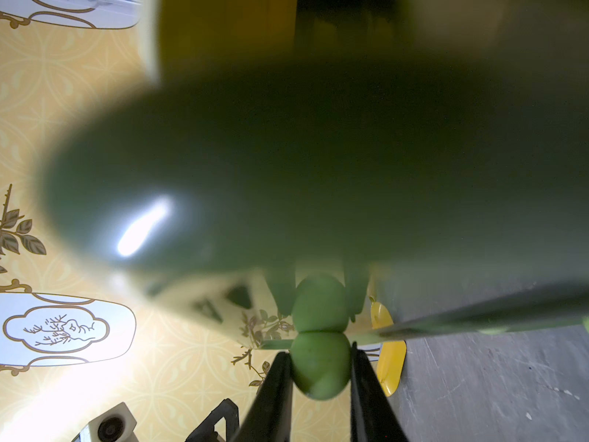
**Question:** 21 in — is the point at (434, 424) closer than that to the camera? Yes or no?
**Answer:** yes

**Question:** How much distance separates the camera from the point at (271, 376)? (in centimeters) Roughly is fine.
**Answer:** It's roughly 8 cm from the lens.

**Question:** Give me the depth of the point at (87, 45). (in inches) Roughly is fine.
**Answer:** It's about 19 in away.

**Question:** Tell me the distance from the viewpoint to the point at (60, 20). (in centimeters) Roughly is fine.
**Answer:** That's 46 cm.

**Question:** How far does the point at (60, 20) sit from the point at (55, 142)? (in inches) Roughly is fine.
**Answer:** Straight line: 8 in.

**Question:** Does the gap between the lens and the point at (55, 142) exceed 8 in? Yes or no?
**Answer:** yes

